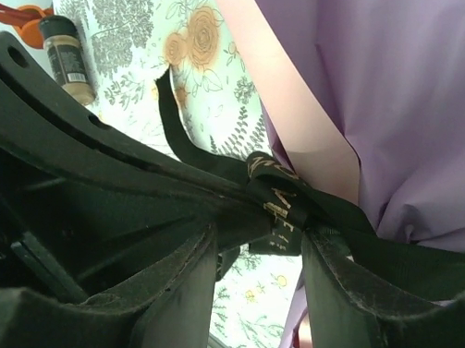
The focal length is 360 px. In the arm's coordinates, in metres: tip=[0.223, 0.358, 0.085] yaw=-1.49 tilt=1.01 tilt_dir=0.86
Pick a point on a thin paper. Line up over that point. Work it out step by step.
Thin paper: pixel (446, 90)
Going straight down, the gripper lands at: (360, 206)
Gap right in the picture ~ 0.054 m
Gap up in the picture ~ 0.058 m
Picture right, in the arm's axes = (cos(yaw), sin(yaw)) = (cos(-1.49), sin(-1.49)) = (0.081, -0.997)
Picture up, in the arm's axes = (-sin(yaw), cos(yaw)) = (0.997, 0.081)
Move = gap right * picture right + gap up * picture up = 0.054 * (0.081, -0.997) + 0.058 * (0.997, 0.081) = (0.062, -0.049) m
Goal = tip + move = (0.223, 0.358) + (0.062, -0.049) = (0.285, 0.309) m
Distance to move = sqrt(0.062**2 + (-0.049)**2) = 0.079 m
Lined up to begin with (within 0.02 m)? 0.079 >= 0.02, so no
